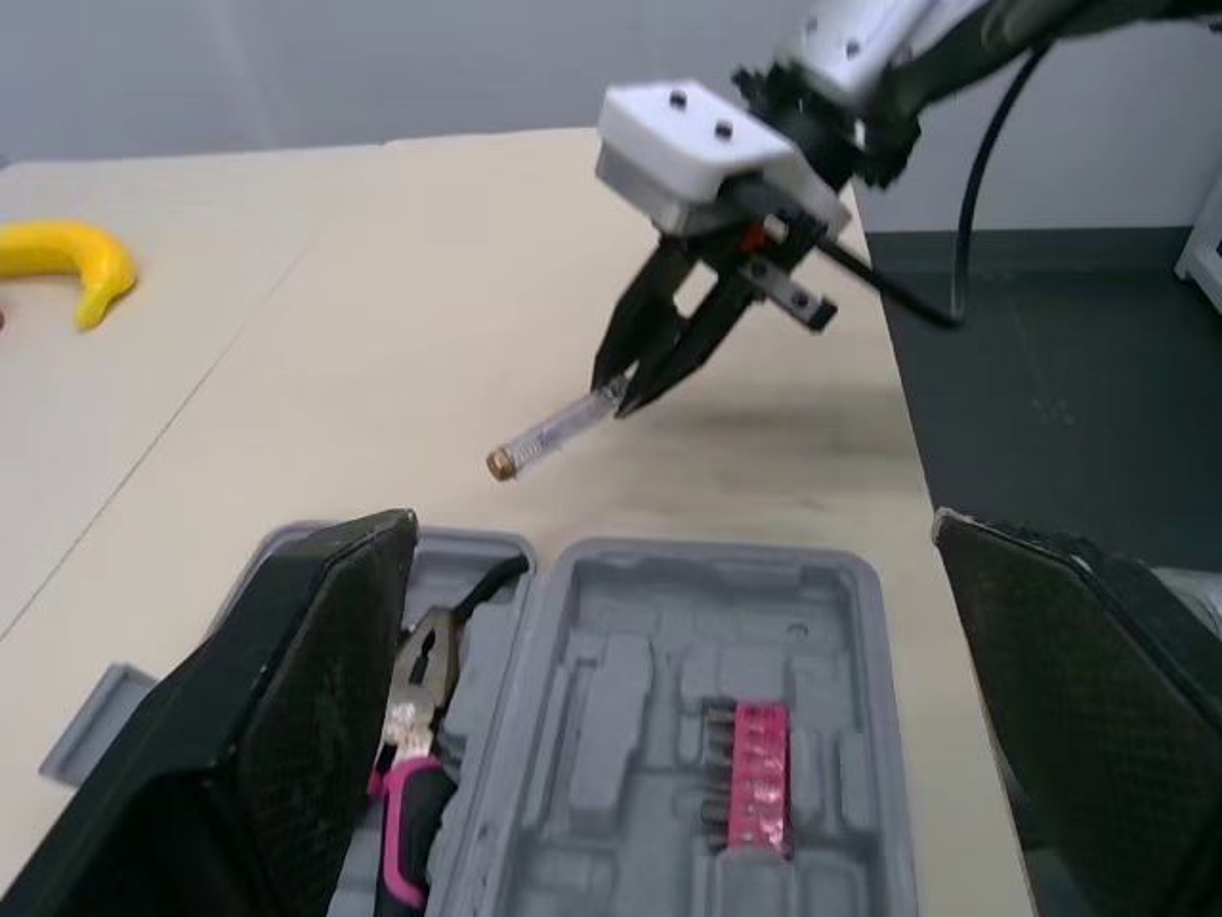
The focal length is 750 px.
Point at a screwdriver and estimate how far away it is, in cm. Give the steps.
Location: (552, 428)
Opposite edges: (492, 471), (627, 382)
Apparent size = sqrt((627 - 492)^2 + (471 - 382)^2) = 162 px
Real size: about 6.5 cm
Distance = focal length * real size / apparent size = 750 * 6.5 / 162 = 30.1 cm
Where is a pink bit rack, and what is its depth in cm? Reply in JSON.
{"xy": [749, 776], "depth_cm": 22.7}
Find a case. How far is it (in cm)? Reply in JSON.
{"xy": [842, 591], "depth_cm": 27.6}
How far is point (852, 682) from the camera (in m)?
0.253
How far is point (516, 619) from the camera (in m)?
0.273
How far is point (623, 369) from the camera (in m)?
0.307
